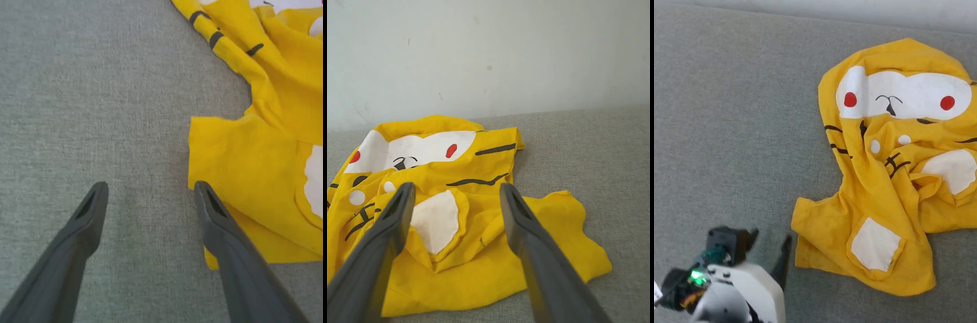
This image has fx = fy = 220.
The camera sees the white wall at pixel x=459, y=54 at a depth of forty-four centimetres.
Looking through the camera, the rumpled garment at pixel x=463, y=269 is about nineteen centimetres away.
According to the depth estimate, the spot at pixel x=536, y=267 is eight centimetres from the camera.
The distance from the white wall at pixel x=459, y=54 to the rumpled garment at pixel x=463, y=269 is forty centimetres.
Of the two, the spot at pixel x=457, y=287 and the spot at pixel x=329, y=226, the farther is the spot at pixel x=329, y=226.
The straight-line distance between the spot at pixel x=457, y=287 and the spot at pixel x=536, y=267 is thirteen centimetres.
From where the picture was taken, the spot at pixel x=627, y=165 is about twenty-six centimetres away.
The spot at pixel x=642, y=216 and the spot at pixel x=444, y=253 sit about eighteen centimetres from each other.
